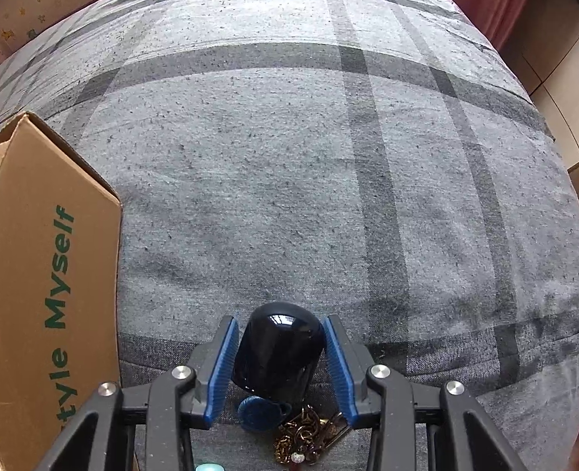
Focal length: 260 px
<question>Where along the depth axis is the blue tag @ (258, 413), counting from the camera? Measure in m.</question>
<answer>Around 0.129 metres.</answer>
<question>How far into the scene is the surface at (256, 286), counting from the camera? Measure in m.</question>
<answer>Around 0.155 metres.</answer>
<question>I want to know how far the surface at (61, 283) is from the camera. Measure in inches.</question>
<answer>Maybe 3.7 inches.</answer>
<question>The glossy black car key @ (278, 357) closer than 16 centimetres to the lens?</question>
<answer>Yes</answer>
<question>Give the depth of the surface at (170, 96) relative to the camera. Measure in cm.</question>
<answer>I'd estimate 20.5 centimetres.</answer>
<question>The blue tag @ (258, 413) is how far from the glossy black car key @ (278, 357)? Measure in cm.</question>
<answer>Best guess: 6.8 centimetres.</answer>
